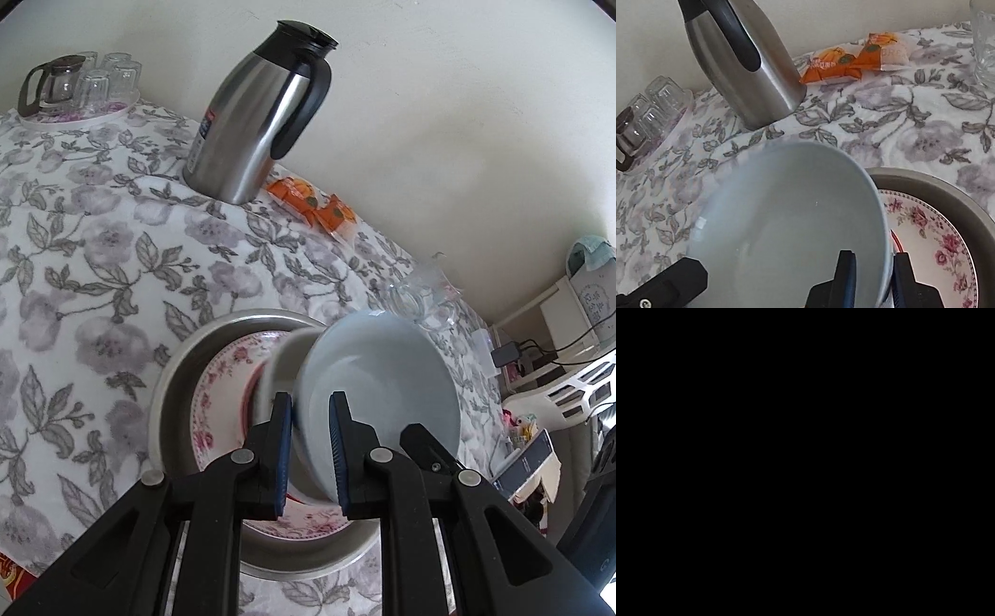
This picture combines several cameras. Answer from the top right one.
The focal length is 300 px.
Relative to the camera, the point at x=821, y=173 sits at a depth of 13.9cm.
The distance separating the point at x=701, y=47 and the flowered plate near x=940, y=257 is roughly 40.0cm.
The distance from the camera to the metal basin near x=993, y=242 is 16.3cm.
The straight-line distance between the tilted pale blue bowl near x=790, y=228 and the metal basin near x=993, y=242 is 13.5cm.
The segment joining the point at x=703, y=167 and the point at x=896, y=293 has a length of 45.6cm.
The estimated depth of the point at x=893, y=30 from the camera is 53.9cm.
Comparing how far the tilted pale blue bowl near x=790, y=228 and the flowered plate near x=940, y=257 are from the camera, the nearer is the tilted pale blue bowl.
Between the point at x=896, y=293 and the point at x=701, y=47, the one that lies farther from the camera is the point at x=701, y=47.
